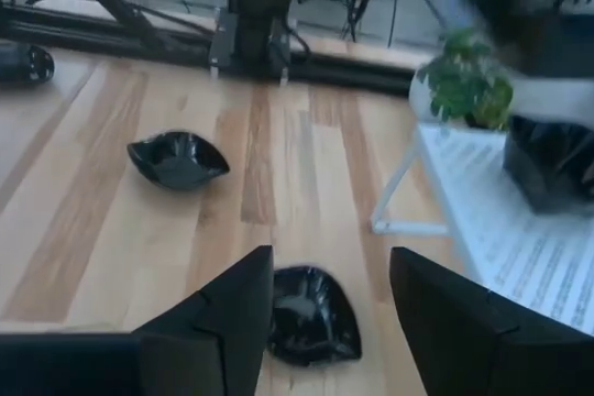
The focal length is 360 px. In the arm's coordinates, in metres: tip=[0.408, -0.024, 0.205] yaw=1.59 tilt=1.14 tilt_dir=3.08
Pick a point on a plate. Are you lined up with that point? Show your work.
Plate: pixel (308, 312)
Where the gripper would land, going straight down: below the picture
Gap right in the picture ≈ 0.034 m
Gap up in the picture ≈ 0.078 m
Picture right, in the arm's axes = (cos(yaw), sin(yaw)) = (cos(1.59), sin(1.59)) = (-0.019, 1.000)
Picture up, in the arm's axes = (-sin(yaw), cos(yaw)) = (-1.000, -0.019)
Move = gap right * picture right + gap up * picture up = 0.034 * (-0.019, 1.000) + 0.078 * (-1.000, -0.019) = (-0.079, 0.033) m
Goal = tip + move = (0.408, -0.024) + (-0.079, 0.033) = (0.329, 0.009) m
Length of the move = sqrt((-0.079)^2 + 0.033^2) = 0.086 m
Lined up (within 0.02 m)? 0.086 >= 0.02, so no
